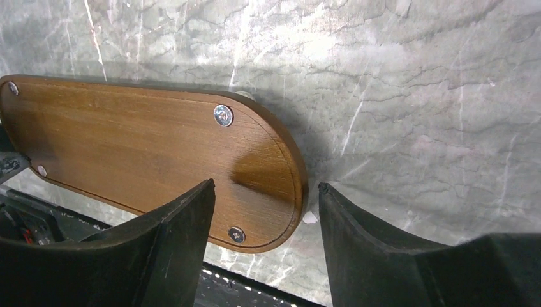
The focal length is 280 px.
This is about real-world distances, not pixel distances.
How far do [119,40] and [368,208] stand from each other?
0.203 meters

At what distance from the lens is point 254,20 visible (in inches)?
5.84

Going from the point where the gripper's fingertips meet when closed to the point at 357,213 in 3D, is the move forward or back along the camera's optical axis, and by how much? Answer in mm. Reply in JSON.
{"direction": "back", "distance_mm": 52}

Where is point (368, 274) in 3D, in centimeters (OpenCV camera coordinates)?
(2.3, 3.0, 6.7)

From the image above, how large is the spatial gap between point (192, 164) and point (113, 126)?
6.9 cm

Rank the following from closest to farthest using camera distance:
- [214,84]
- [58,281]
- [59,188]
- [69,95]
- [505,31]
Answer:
[58,281] → [505,31] → [214,84] → [69,95] → [59,188]

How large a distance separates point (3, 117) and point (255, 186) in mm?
273

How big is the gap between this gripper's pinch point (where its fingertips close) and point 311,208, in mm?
42

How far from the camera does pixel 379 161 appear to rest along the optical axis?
0.145 m

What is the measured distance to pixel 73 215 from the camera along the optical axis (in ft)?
1.094

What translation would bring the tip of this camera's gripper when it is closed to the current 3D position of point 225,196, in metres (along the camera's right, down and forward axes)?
(-0.024, 0.008, 0.018)

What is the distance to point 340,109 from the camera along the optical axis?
145mm

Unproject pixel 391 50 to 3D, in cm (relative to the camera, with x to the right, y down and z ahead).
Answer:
(5.3, -4.6, 12.5)

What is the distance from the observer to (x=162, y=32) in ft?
0.585

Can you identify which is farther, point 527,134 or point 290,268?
point 290,268

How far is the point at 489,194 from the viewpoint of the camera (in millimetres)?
128

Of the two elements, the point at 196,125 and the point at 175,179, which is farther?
the point at 175,179

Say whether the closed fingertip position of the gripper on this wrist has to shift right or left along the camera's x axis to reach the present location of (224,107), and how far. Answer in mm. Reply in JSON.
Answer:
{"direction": "left", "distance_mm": 20}

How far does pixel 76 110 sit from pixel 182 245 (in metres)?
0.167

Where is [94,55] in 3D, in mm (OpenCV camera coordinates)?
(-142, -75, 215)

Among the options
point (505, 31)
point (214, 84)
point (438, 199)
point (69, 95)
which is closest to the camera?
point (505, 31)

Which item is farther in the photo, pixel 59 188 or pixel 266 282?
pixel 59 188

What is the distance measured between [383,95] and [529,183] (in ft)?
0.240

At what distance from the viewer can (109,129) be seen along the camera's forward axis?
195 mm

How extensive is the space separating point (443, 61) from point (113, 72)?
0.720ft

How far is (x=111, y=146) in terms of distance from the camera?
0.202 meters

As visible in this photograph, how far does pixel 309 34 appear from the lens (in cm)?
13.8
